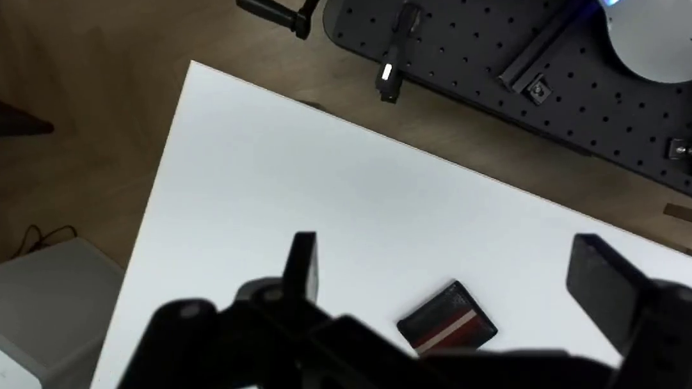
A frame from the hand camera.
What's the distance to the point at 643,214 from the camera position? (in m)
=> 1.261m.
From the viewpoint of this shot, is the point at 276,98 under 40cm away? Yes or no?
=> No.
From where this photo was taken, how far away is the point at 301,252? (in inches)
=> 5.5in.
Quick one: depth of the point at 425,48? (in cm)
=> 56.9cm.
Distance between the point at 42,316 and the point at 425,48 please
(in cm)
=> 117.6cm.
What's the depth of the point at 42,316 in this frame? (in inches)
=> 47.5in.
